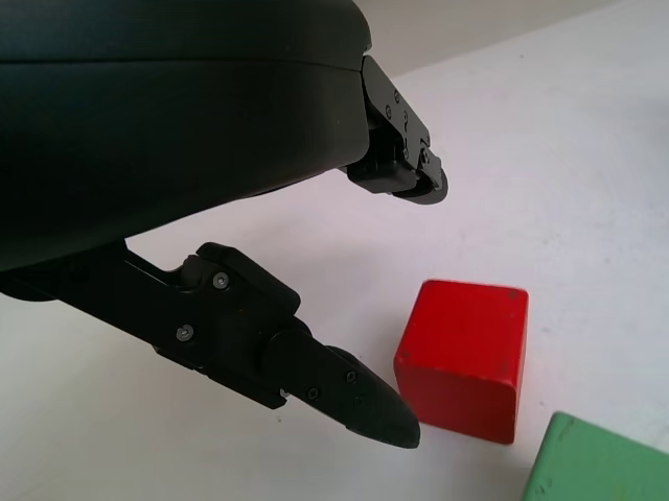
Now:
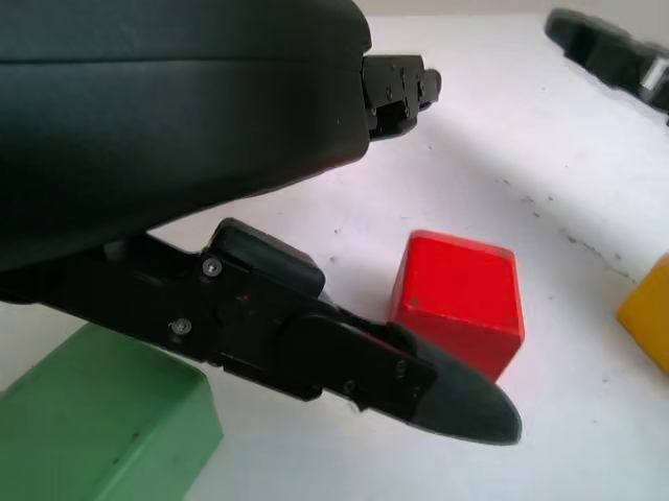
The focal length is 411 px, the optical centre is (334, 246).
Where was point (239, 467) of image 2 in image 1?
out of view
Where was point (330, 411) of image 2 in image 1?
out of view
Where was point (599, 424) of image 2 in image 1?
out of view
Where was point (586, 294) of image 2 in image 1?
out of view
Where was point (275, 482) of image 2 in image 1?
out of view
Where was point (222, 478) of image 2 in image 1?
out of view
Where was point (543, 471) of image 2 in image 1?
out of view
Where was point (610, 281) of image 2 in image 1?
out of view
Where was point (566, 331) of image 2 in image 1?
out of view
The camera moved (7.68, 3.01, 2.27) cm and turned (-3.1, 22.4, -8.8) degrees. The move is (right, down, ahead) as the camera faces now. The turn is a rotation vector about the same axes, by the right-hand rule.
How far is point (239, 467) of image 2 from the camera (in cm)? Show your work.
Same point in image 1: out of view, so can't triangulate
Depth by eye ~ 15.1 cm
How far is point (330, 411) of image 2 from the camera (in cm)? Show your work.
Same point in image 1: out of view, so can't triangulate
Depth by eye ~ 17.1 cm
